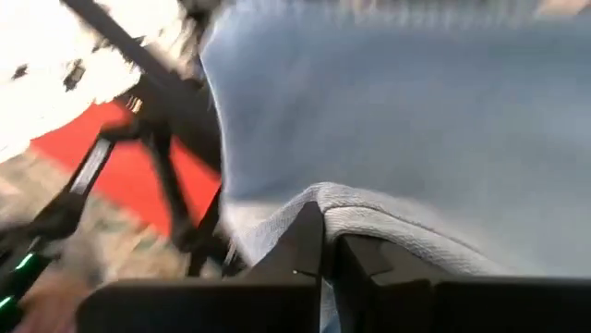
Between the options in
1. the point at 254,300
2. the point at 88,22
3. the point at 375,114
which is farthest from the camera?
the point at 88,22

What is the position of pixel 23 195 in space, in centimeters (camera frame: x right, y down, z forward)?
(-173.0, 19.5, 188.2)

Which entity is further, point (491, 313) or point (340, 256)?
point (340, 256)

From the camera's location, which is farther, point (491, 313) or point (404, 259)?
point (404, 259)

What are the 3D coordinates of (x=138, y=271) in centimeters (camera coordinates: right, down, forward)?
(-113.1, 77.7, 215.7)

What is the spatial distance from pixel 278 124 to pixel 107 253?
2.409m

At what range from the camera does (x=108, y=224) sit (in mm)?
2277

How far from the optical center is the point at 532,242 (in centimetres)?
13.8

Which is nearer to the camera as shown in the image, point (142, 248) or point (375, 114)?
point (375, 114)

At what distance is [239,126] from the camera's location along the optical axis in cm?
16.7

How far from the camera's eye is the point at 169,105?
1.524 ft

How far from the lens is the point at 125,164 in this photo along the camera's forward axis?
2771mm

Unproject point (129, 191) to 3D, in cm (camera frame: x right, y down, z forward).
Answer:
(-146.4, 23.0, 263.9)

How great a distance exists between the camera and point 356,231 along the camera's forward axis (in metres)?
0.077

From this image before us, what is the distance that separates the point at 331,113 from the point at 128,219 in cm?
274.1

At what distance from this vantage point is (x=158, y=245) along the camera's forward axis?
98.09 inches

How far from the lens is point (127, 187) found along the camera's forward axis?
2650mm

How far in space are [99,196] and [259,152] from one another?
9.040 feet

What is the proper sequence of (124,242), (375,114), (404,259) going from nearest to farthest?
(404,259) < (375,114) < (124,242)

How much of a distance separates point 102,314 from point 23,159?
2.795 meters

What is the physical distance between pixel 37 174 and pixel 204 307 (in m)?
2.725

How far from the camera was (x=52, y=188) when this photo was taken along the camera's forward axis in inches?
81.90

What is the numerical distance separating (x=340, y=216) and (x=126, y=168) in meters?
3.089
